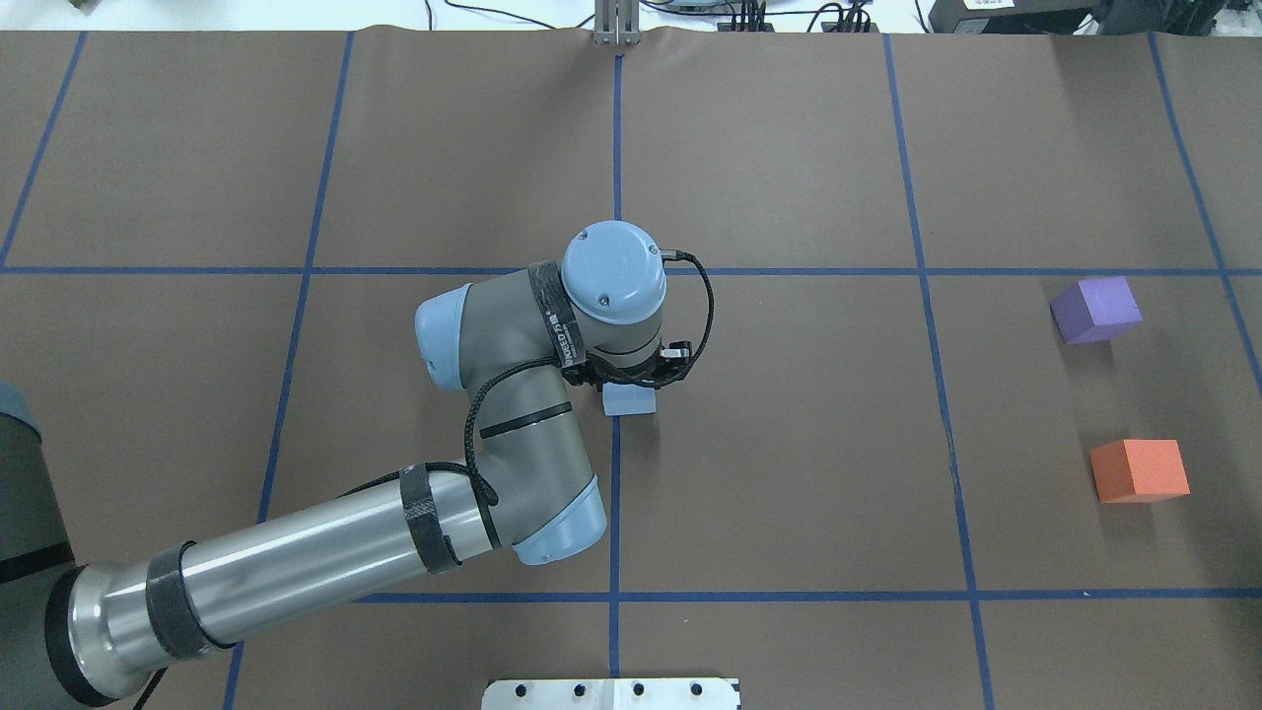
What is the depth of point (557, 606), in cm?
75.6
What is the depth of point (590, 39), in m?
1.028
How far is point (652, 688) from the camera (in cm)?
71.4
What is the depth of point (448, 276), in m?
0.897
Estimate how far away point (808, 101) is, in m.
0.999
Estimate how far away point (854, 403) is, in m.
0.841
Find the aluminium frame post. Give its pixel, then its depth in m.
(616, 22), 0.991 m
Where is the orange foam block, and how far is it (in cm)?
(1126, 470), 76.1 cm
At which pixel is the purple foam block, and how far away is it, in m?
(1091, 309), 0.823 m
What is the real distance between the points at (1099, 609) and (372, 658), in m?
0.793
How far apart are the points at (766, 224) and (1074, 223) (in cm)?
41.8
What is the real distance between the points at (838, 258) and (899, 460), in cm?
27.0
